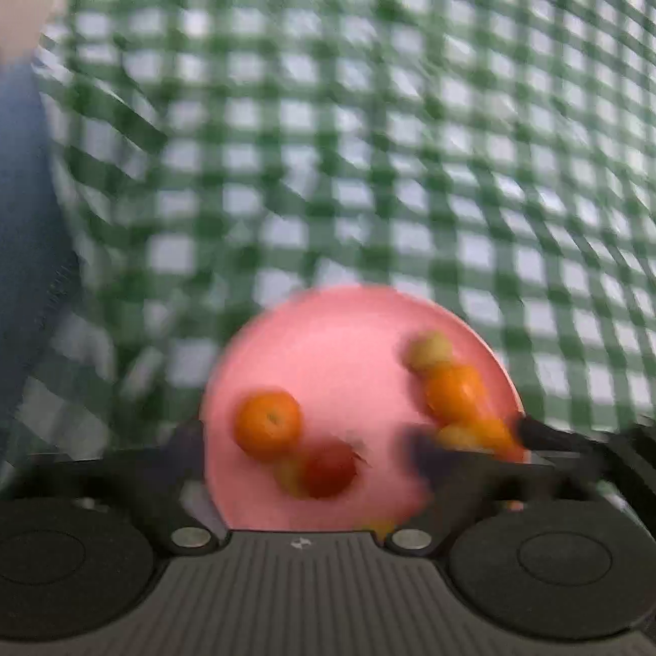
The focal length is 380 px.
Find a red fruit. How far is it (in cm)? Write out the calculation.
Position in the image: (328, 470)
Edge pixels: (302, 488), (354, 448)
Size in pixels = √((354 − 302)² + (488 − 448)²) = 66 px
Physical size ≈ 3.5 cm
Depth = focal length × physical size / size in pixels = 380 × 3.5 / 66 = 20.2 cm
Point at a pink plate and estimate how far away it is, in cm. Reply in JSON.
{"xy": [331, 347], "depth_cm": 24.1}
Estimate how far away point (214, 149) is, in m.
0.326
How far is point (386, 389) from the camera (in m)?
0.233
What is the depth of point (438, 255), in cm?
29.8
